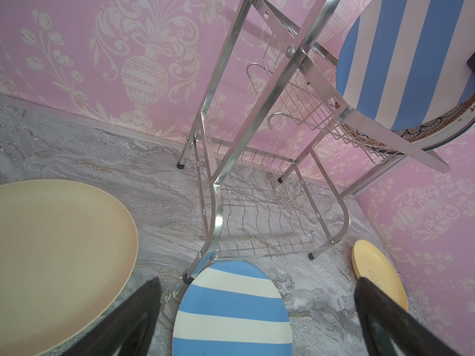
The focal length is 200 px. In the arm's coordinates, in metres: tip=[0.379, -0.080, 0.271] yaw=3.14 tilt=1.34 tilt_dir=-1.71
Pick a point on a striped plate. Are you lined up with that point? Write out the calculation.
Striped plate: at (231, 319)
Where the gripper would land, going straight down: below the picture
Gap right in the picture: about 0.114 m
Gap up in the picture: about 0.058 m
Picture right, in the arm's axes = (cos(yaw), sin(yaw)) = (cos(3.14), sin(3.14)) = (-1.000, 0.002)
Picture up, in the arm's axes = (-sin(yaw), cos(yaw)) = (-0.002, -1.000)
Move = gap right * picture right + gap up * picture up = 0.114 * (-1.000, 0.002) + 0.058 * (-0.002, -1.000) = (-0.114, -0.058) m
Goal = tip + move = (0.379, -0.080) + (-0.114, -0.058) = (0.265, -0.138) m
Distance to move = sqrt((-0.114)^2 + (-0.058)^2) = 0.128 m
Lined up (within 0.02 m)? 0.128 >= 0.02, so no
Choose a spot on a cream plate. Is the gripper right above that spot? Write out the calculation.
Cream plate: at (57, 231)
Where the gripper would land, going straight down: below the picture
Gap right in the picture: about -0.156 m
Gap up in the picture: about 0.118 m
Picture right, in the arm's axes = (cos(yaw), sin(yaw)) = (cos(3.14), sin(3.14)) = (-1.000, 0.002)
Picture up, in the arm's axes = (-sin(yaw), cos(yaw)) = (-0.002, -1.000)
Move = gap right * picture right + gap up * picture up = -0.156 * (-1.000, 0.002) + 0.118 * (-0.002, -1.000) = (0.156, -0.118) m
Goal = tip + move = (0.379, -0.080) + (0.156, -0.118) = (0.535, -0.198) m
Distance to move = sqrt(0.156^2 + (-0.118)^2) = 0.196 m
Lined up (within 0.02 m)? 0.196 >= 0.02, so no
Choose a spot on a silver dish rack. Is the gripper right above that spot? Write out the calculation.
Silver dish rack: at (261, 218)
Where the gripper would land, going straight down: below the picture
Gap right in the picture: about 0.174 m
Gap up in the picture: about 0.266 m
Picture right, in the arm's axes = (cos(yaw), sin(yaw)) = (cos(3.14), sin(3.14)) = (-1.000, 0.002)
Picture up, in the arm's axes = (-sin(yaw), cos(yaw)) = (-0.002, -1.000)
Move = gap right * picture right + gap up * picture up = 0.174 * (-1.000, 0.002) + 0.266 * (-0.002, -1.000) = (-0.175, -0.266) m
Goal = tip + move = (0.379, -0.080) + (-0.175, -0.266) = (0.204, -0.346) m
Distance to move = sqrt((-0.175)^2 + (-0.266)^2) = 0.318 m
Lined up (within 0.02 m)? 0.318 >= 0.02, so no
